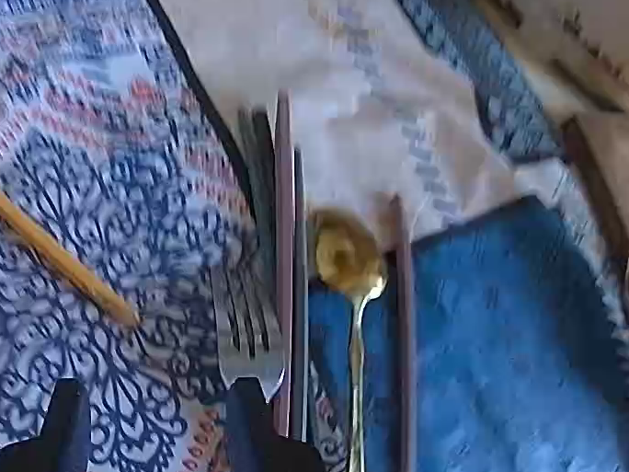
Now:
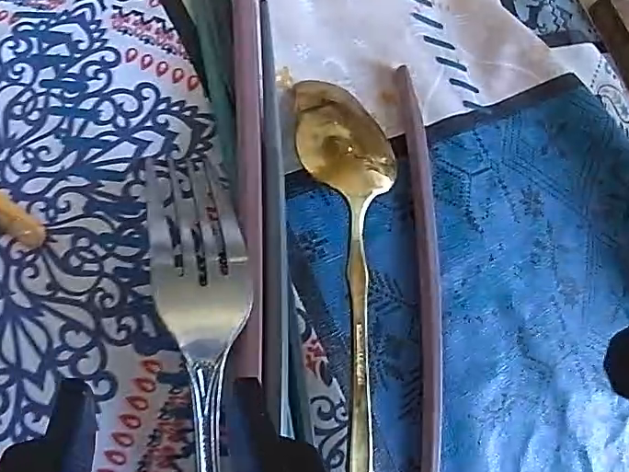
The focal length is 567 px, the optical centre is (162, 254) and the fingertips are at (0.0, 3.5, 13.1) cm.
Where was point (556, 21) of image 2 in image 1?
[527, 144]
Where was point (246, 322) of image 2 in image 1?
[280, 385]
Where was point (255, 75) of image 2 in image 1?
[289, 207]
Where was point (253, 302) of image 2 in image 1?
[285, 371]
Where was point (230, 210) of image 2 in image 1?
[269, 305]
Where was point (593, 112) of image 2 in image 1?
[548, 224]
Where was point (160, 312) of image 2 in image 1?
[221, 377]
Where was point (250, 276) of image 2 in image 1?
[284, 353]
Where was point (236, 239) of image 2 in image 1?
[274, 326]
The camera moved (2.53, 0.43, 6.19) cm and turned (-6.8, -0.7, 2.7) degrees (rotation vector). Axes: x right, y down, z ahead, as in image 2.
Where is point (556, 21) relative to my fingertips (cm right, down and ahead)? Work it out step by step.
Same point in image 1: (527, 144)
Lens distortion: too large to triangulate
Depth by eye ≈ 20.8 cm
Right of the camera ≈ 19.1 cm
Down from the camera ≈ -11.3 cm
From the fingertips = (right, down, depth) - fingertips = (19.1, -11.3, 20.8) - (0.0, 3.5, 13.1) = (19.1, -14.8, 7.7) cm
Would closing now pinch that exact spot? no
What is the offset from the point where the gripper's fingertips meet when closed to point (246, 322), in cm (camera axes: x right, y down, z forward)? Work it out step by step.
Same point in image 1: (280, 385)
Lens distortion: too large to triangulate
Depth by eye ≈ 14.0 cm
Right of the camera = (x - centre x) * depth / focal length = (246 - 162) * 14.0 / 567 = 2.1 cm
Down from the camera = (y - centre y) * depth / focal length = (322 - 254) * 14.0 / 567 = 1.7 cm
From the fingertips = (right, down, depth) - fingertips = (2.1, 1.7, 14.0) - (0.0, 3.5, 13.1) = (2.1, -1.8, 0.9) cm
Would closing now pinch that exact spot? maybe
